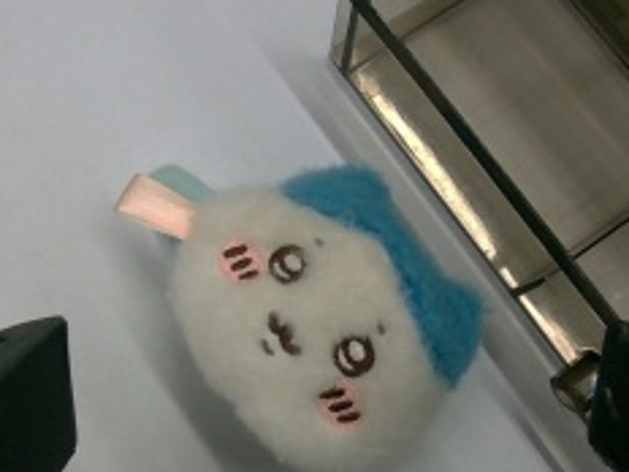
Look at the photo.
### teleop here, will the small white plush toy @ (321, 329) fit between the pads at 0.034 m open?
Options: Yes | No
No

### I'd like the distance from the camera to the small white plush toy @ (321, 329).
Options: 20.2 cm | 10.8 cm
10.8 cm

